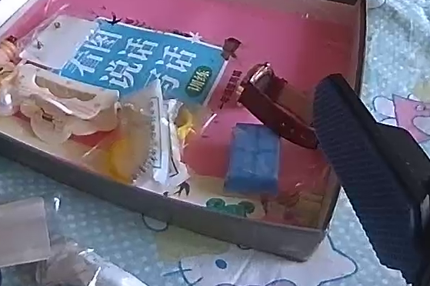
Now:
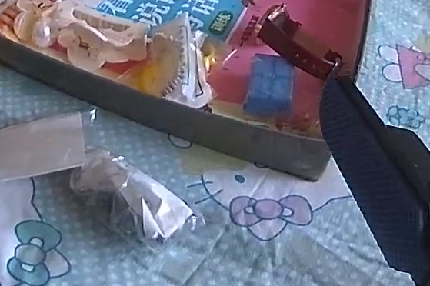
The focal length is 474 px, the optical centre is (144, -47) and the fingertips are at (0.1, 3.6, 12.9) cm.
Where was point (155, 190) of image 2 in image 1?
out of view
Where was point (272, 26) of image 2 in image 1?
[255, 90]
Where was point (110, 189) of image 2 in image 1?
out of view
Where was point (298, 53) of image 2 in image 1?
[284, 122]
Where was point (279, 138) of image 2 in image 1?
[264, 223]
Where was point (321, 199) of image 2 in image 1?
[311, 283]
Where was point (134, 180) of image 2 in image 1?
[104, 277]
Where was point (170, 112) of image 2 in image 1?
[141, 197]
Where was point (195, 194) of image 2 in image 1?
[173, 283]
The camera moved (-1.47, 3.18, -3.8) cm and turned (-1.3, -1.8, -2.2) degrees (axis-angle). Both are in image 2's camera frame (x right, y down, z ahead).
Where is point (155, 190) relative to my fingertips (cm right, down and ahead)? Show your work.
Match in image 1: out of view, so can't triangulate
Depth by eye ≈ 22.8 cm
Right of the camera ≈ 0.6 cm
Down from the camera ≈ 12.5 cm
Offset = (right, down, depth) - fingertips = (0.6, 12.5, 22.8) - (0.1, 3.6, 12.9) = (0.5, 8.9, 9.9) cm
Between the fingers? no
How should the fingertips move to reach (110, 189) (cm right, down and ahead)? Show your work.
Match in image 1: out of view, so can't triangulate
Depth by eye ≈ 23.2 cm
Right of the camera ≈ -1.8 cm
Down from the camera ≈ 12.7 cm
Offset = (right, down, depth) - fingertips = (-1.8, 12.7, 23.2) - (0.1, 3.6, 12.9) = (-1.9, 9.1, 10.3) cm
Between the fingers? no
